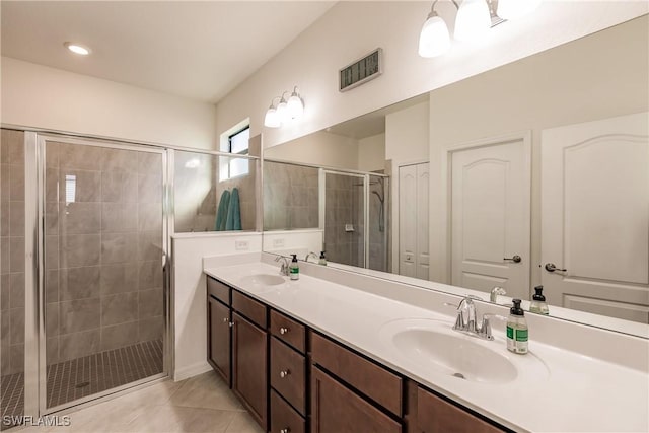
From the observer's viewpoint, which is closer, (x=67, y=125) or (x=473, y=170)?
(x=473, y=170)

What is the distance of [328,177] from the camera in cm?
208

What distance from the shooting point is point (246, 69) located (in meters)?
2.84

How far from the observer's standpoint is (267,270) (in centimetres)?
228

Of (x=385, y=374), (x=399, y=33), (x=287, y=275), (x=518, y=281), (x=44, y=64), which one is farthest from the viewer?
(x=44, y=64)

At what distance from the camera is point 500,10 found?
44.9 inches

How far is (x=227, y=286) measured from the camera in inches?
75.2

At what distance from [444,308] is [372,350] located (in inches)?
19.9

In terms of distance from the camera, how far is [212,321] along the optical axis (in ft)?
7.13

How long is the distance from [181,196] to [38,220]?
0.85 meters

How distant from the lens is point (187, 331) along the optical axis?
224cm

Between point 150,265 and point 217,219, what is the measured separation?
639mm

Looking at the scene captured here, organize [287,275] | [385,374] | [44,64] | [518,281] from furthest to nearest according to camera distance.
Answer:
[44,64]
[287,275]
[518,281]
[385,374]

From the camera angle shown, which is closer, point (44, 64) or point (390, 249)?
point (390, 249)

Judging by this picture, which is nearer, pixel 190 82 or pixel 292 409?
pixel 292 409

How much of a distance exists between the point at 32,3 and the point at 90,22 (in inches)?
11.7

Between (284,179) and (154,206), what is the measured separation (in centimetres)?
105

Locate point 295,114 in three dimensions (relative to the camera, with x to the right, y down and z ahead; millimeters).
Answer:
(-227, -803, 2279)

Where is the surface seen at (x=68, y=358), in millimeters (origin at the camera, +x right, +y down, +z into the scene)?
(-2022, 1121, 2295)

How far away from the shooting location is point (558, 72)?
3.39 feet

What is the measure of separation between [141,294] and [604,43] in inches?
124

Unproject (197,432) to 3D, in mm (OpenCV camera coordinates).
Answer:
(-730, 1238, 1666)

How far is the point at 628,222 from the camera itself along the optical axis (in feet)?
2.94
